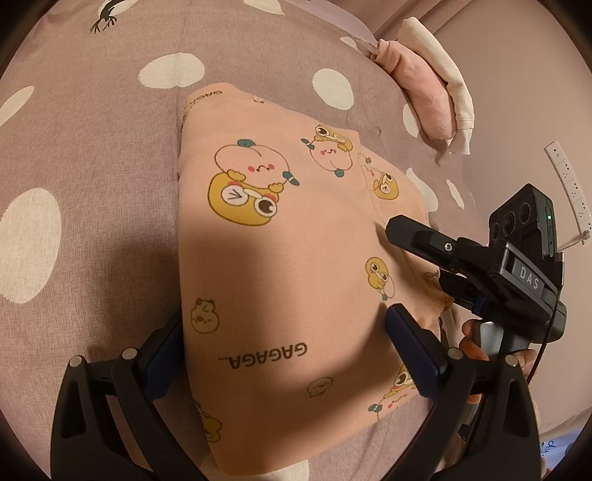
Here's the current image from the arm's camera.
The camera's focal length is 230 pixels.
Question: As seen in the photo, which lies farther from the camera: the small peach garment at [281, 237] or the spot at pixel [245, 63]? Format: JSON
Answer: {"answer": "spot at pixel [245, 63]"}

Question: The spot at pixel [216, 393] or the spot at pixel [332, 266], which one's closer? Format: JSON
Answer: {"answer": "spot at pixel [216, 393]"}

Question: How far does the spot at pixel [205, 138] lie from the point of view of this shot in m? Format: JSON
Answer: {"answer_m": 0.10}

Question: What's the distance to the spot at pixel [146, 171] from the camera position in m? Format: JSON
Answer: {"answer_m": 0.11}

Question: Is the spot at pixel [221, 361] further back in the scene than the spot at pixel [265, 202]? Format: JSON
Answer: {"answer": false}

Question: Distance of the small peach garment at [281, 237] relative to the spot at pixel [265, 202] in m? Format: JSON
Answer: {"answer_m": 0.02}

